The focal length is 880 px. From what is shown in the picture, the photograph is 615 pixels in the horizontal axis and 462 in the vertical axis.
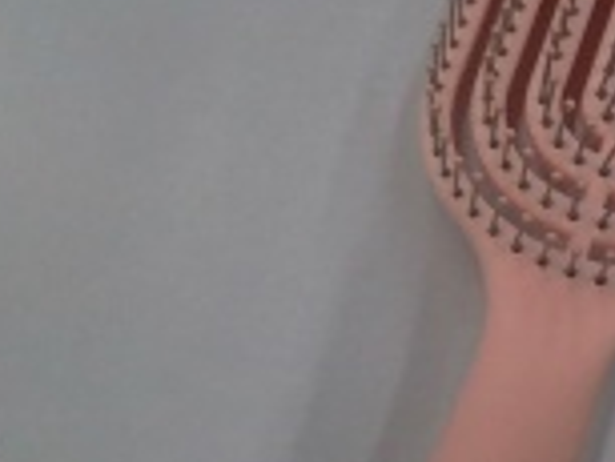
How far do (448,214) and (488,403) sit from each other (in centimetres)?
4.4

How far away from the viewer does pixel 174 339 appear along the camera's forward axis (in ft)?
0.582

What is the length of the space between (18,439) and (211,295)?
0.050m

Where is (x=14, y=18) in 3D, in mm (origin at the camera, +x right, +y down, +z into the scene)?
(-67, -48, 205)

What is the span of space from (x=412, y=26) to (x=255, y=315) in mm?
68

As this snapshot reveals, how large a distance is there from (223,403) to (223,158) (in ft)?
0.169

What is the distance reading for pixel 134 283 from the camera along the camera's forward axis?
18.2 centimetres

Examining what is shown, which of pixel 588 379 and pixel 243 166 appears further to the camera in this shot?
pixel 243 166

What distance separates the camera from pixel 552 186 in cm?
15.4

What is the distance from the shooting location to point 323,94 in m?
0.186

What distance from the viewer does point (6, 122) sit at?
0.199 m

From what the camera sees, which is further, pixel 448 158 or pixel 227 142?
pixel 227 142

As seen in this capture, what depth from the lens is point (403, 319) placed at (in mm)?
170

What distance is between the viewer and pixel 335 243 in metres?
0.177

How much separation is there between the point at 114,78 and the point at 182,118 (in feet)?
0.063

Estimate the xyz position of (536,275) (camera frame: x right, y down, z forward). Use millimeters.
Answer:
(39, 8, 148)

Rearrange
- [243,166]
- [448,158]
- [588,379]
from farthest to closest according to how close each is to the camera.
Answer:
[243,166]
[448,158]
[588,379]

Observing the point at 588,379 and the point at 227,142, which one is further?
the point at 227,142

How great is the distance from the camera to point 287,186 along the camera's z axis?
7.16 inches

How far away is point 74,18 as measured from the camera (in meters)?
0.202

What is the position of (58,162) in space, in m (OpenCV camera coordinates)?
(-0.054, -0.014, 0.193)

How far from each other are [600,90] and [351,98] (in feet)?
0.164

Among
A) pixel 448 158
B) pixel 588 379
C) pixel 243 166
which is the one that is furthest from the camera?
pixel 243 166
